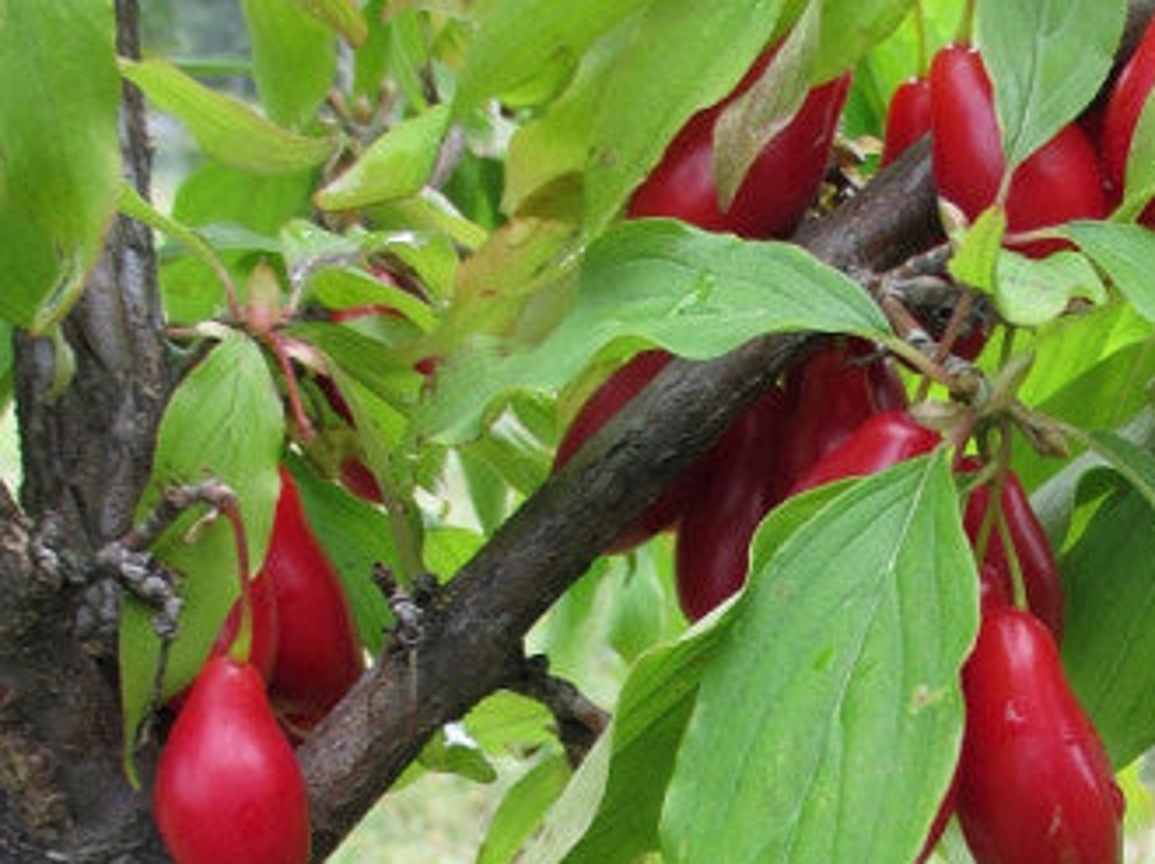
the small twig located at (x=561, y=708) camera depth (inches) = 12.3
